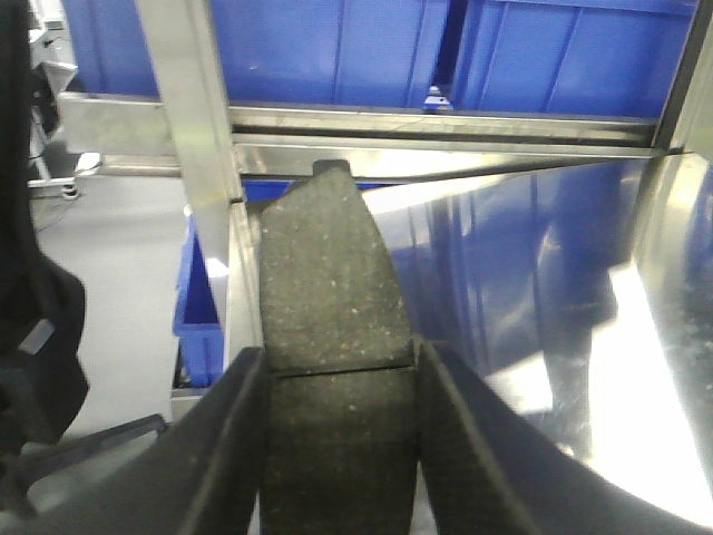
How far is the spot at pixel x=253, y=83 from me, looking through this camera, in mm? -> approx. 702 mm
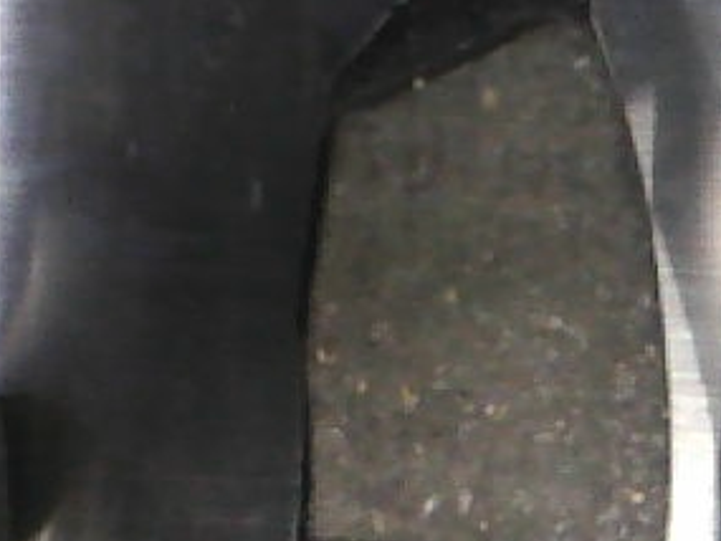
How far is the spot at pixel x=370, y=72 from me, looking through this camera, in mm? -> approx. 118 mm
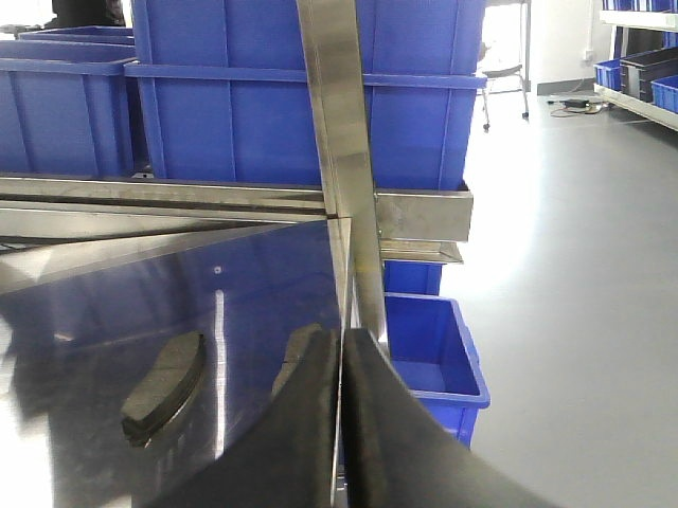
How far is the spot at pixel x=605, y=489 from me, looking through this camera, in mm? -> approx. 1244 mm
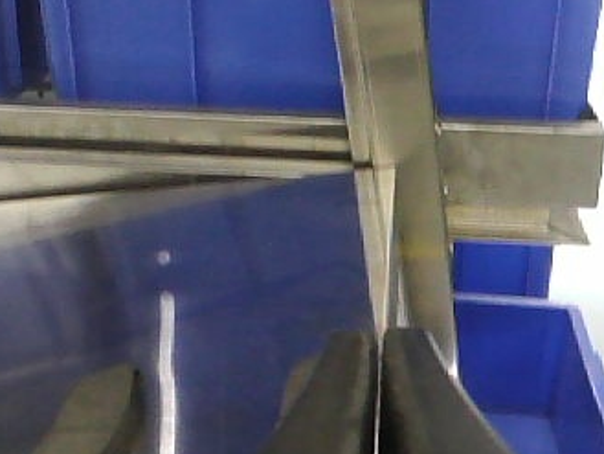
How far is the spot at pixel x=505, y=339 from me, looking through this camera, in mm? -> approx. 1263 mm
